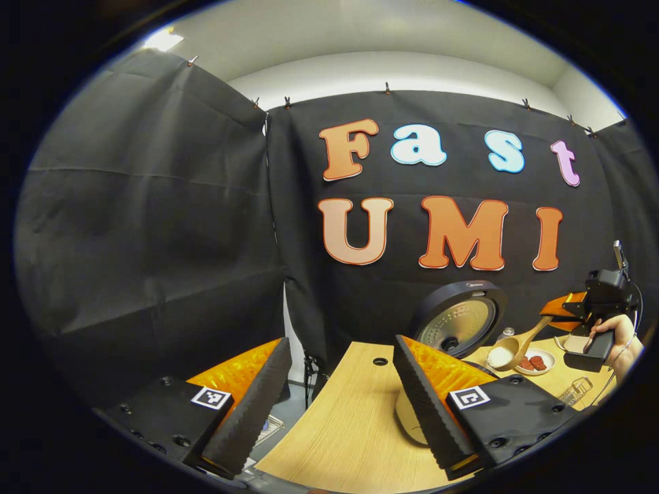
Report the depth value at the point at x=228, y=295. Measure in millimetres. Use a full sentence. Along the camera's viewing axis, the point at x=228, y=295 is 710 millimetres out.
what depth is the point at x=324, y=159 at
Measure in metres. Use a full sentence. Looking through the camera, the point at x=324, y=159 is about 0.931 metres away.
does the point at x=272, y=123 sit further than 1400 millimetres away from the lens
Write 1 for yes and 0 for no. 0
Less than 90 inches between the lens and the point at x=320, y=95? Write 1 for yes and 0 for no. 1
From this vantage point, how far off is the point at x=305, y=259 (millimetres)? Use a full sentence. The distance between the lens and the point at x=305, y=259 is 1051 millimetres.
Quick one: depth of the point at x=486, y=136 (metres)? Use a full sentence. In this image, the depth of the point at x=486, y=136 is roughly 0.655 metres.
